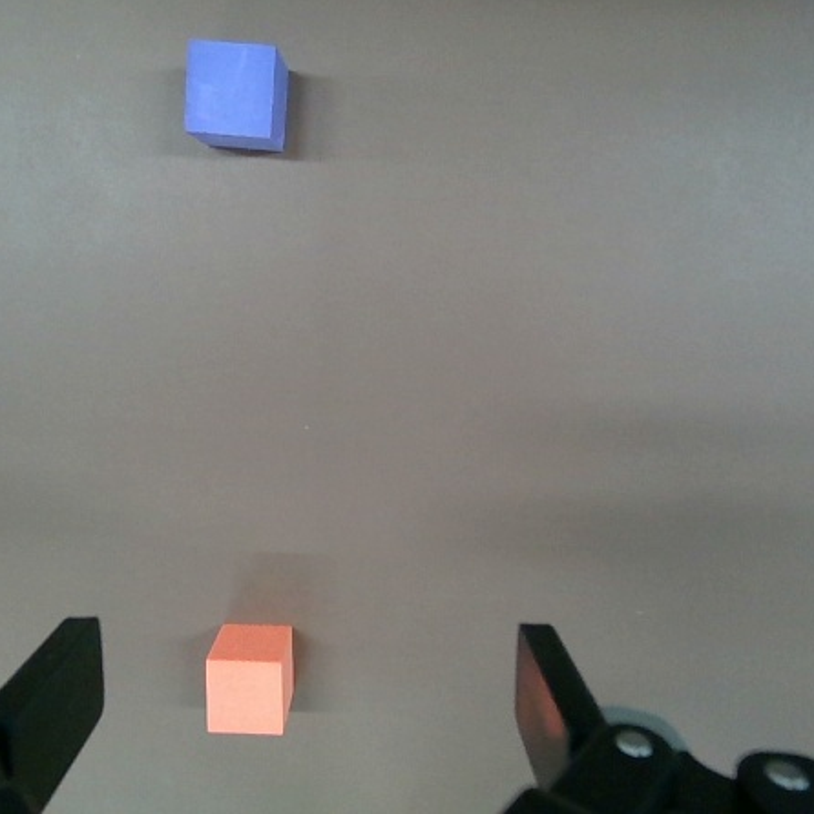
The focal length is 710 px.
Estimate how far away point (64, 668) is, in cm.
13.1
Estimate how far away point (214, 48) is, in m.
0.467
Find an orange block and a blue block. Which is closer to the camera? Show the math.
Orange block: at (250, 659), depth ~ 54.3 cm
Blue block: at (238, 83), depth ~ 47.0 cm
Compare the depths: 47.0 < 54.3
Answer: blue block
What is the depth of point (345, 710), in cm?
60.9
